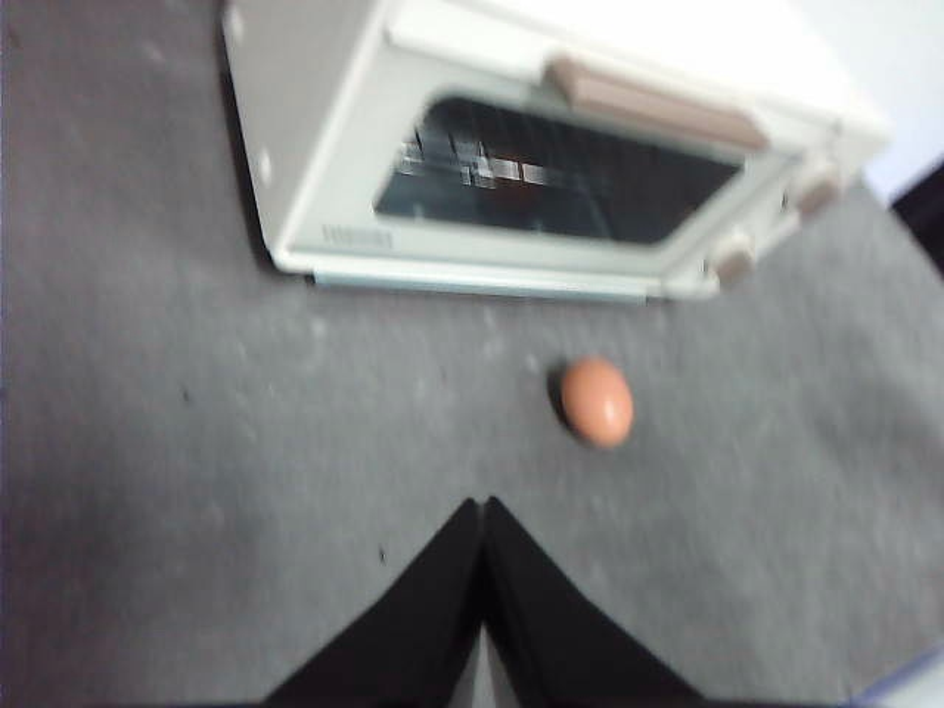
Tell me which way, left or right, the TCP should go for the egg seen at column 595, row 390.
right

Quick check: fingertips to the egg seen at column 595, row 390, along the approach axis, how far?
28.7 cm

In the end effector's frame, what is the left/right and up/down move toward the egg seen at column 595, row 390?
right by 7.0 cm / down by 10.0 cm

